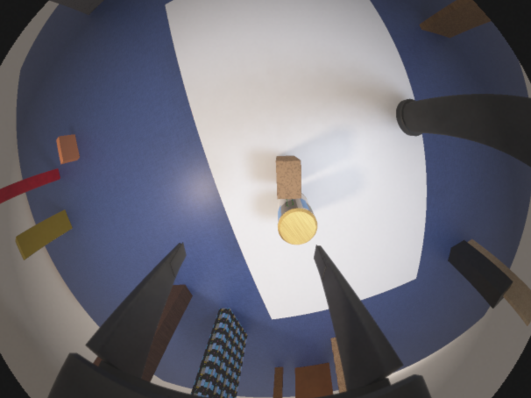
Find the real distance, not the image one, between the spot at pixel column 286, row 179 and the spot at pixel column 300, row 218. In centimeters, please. ~7 cm
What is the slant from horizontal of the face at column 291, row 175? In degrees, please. ~0°
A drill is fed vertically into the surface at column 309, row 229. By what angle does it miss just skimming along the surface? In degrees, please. ~89°
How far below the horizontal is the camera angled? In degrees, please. ~73°
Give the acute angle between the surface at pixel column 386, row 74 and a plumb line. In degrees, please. ~90°
